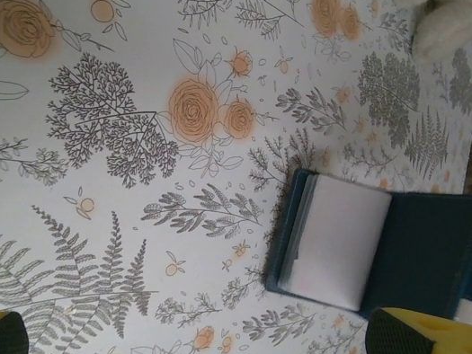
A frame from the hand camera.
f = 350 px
To bring the holder seen at 423,261 to the grey inner pocket, is the motion to the right or to the left in the image? Answer in JSON.
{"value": "left"}
Will moving the gripper forward by 100 mm overshoot the holder seen at 423,261 at the fingertips? Answer in JSON.
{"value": false}
